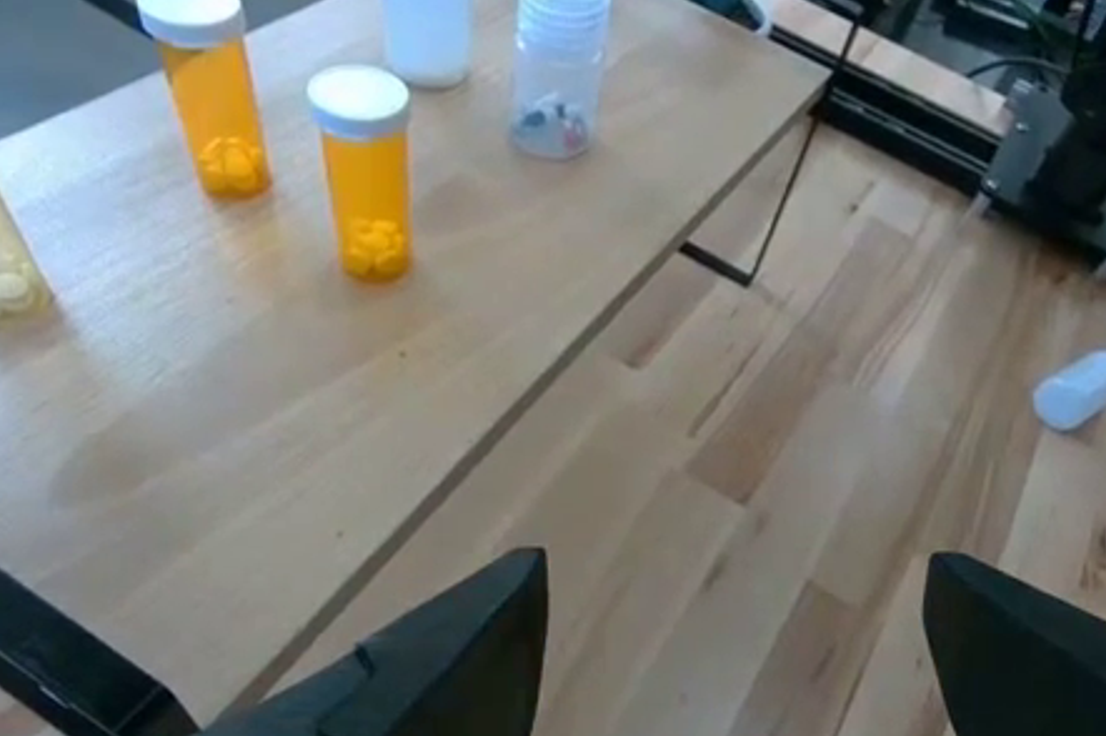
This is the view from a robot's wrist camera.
Suppose a radar at the camera lens pinged once. Would the echo off the white bottle at (1092, 381) arrive before the echo off the small yellow bottle at (359, 96)?
Answer: no
Would the small yellow bottle at (359, 96) mostly fit inside a crop of the image's right half?
Answer: no
Suppose the white bottle at (1092, 381) gets flicked horizontally so it crosses the whole picture before leaving. Does it go right or left?
Answer: left
Which way should I push the small yellow bottle at (359, 96) to get it farther from the white bottle at (1092, 381): right or left, from the camera's view?
Answer: left
If the picture were flipped upside down, would the small yellow bottle at (359, 96) be below the white bottle at (1092, 381)?
Answer: yes
